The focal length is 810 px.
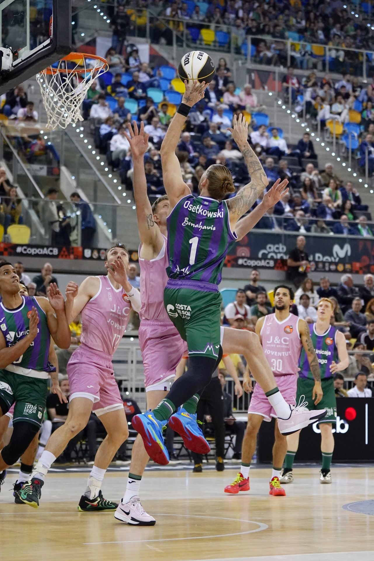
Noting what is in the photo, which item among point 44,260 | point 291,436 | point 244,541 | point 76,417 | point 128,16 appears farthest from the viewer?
point 128,16

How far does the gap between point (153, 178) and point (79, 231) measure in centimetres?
302

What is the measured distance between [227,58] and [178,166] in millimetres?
22800

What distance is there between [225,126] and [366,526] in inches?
757

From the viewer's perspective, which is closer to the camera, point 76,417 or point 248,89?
point 76,417

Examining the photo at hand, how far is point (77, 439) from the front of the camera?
13102mm

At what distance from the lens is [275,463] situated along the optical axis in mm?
9641

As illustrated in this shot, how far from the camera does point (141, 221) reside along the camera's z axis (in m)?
6.46

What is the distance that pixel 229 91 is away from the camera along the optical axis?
25.8 metres

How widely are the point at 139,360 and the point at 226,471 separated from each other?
314 centimetres

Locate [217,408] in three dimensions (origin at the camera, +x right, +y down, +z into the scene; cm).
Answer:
(48, 199, 1268)

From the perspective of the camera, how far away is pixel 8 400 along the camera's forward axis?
24.4 feet

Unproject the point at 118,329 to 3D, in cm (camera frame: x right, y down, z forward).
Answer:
(-65, 47, 766)

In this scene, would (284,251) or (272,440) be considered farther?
(284,251)

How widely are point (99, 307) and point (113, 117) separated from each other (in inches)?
578

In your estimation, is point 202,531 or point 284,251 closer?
point 202,531

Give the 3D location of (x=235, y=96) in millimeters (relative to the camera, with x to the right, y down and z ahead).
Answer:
(1543, -5871, 25968)

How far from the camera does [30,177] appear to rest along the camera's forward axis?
17374 millimetres

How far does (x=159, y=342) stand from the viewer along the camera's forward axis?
6801 mm

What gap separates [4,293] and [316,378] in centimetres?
463

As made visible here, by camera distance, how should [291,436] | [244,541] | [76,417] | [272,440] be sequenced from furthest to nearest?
1. [272,440]
2. [291,436]
3. [76,417]
4. [244,541]

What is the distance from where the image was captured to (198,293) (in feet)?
19.0

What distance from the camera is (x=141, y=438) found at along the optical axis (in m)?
6.48
